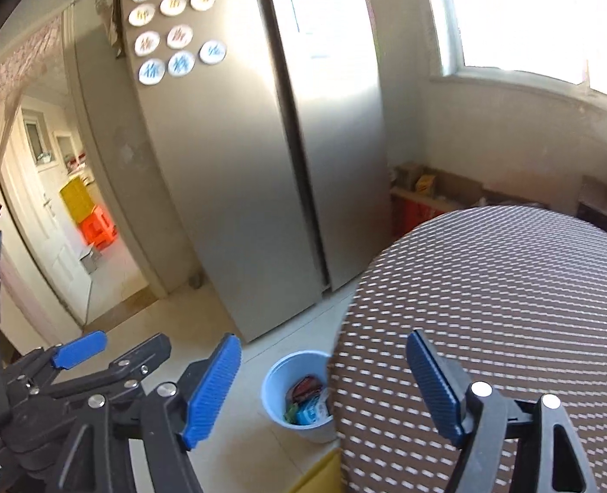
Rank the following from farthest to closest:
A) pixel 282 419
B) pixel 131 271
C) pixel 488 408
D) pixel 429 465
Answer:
pixel 131 271, pixel 282 419, pixel 429 465, pixel 488 408

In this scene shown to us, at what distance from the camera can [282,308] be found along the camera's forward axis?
1.190m

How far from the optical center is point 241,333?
112.2 centimetres

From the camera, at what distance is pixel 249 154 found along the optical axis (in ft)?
2.747

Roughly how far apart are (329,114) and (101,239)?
347.3 centimetres

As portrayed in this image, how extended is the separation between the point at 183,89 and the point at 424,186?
1.236 meters

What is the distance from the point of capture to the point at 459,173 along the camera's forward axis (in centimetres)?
127.3

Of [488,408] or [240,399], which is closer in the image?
[488,408]

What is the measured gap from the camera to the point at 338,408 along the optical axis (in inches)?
7.06

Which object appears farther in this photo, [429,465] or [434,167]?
[434,167]

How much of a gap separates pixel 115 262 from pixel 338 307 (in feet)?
7.993

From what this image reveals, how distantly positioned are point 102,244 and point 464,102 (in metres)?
4.073

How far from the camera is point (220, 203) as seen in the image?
857mm

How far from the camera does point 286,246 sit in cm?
106.7

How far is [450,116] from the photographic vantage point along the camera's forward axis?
1152 millimetres

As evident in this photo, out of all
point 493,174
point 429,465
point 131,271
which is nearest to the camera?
point 429,465

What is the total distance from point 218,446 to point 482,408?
3.489ft

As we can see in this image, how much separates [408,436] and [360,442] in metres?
0.035

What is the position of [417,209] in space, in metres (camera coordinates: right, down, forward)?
(0.627, -0.215, 1.372)

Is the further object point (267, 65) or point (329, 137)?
point (329, 137)

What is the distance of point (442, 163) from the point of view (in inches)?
52.97

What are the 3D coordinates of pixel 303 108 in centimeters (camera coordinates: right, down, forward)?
(-0.8, -49.0, 85.9)

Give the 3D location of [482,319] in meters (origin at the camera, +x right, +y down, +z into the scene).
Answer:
(0.170, 0.067, 0.207)
